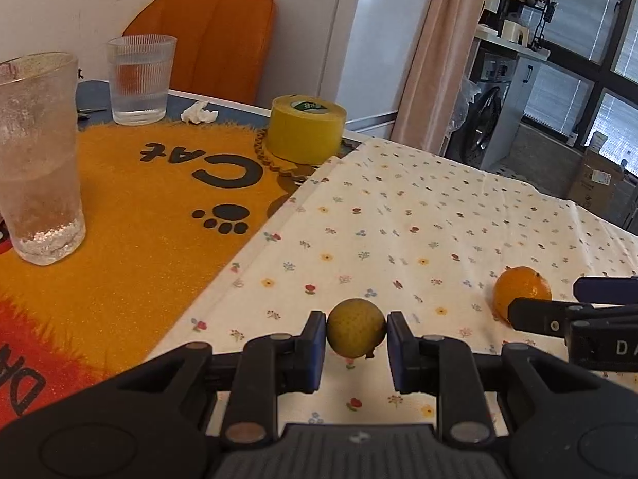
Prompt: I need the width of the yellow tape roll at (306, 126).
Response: Probably around 3.0 inches.

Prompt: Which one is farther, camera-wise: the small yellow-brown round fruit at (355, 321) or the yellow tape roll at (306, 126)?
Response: Farther: the yellow tape roll

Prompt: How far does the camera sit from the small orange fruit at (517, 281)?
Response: I'd estimate 9.5 inches.

